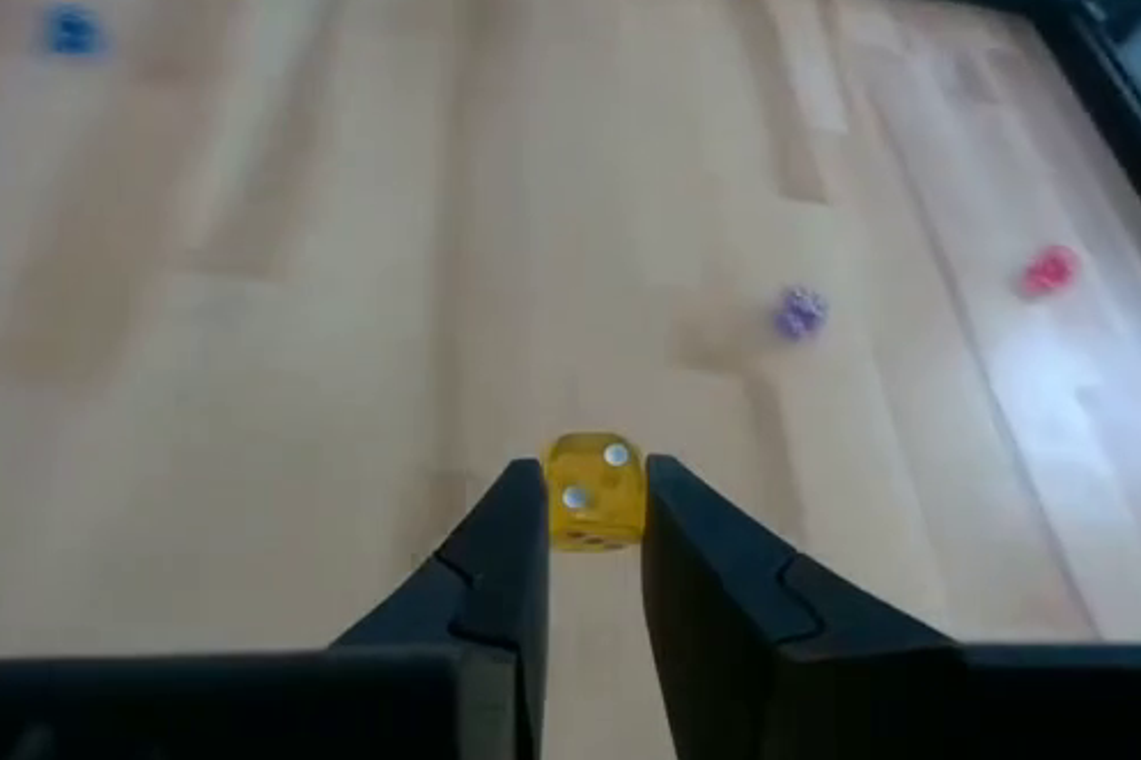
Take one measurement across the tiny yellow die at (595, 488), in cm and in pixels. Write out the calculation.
True size ≈ 1.6 cm
Opposite edges: (595, 432), (595, 549)
Size in the image = 549 − 432 = 117 px
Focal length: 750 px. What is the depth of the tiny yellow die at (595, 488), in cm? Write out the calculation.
Distance from the camera = focal length × true size ÷ size in the image = 750 × 1.6 ÷ 117 = 10.3 cm
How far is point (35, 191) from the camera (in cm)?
25.7
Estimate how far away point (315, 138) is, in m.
0.295
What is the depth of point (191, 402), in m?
0.226
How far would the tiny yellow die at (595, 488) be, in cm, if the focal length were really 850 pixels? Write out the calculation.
Distance from the camera = focal length × true size ÷ size in the image = 850 × 1.6 ÷ 117 = 11.6 cm
